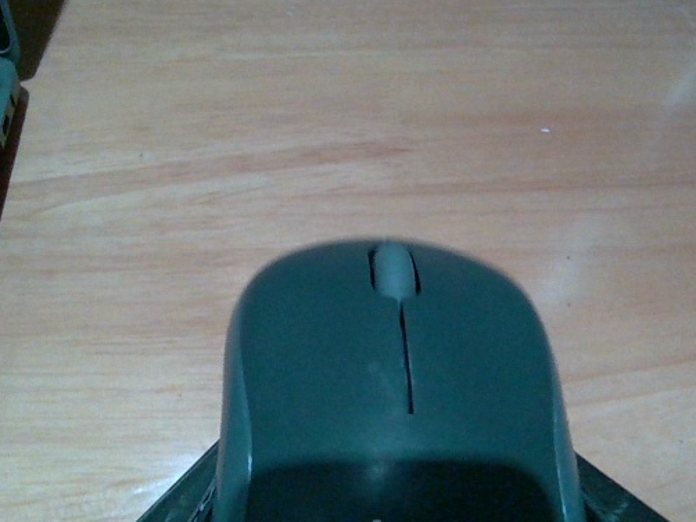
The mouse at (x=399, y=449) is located 0.026 m from the end effector's fingertips.
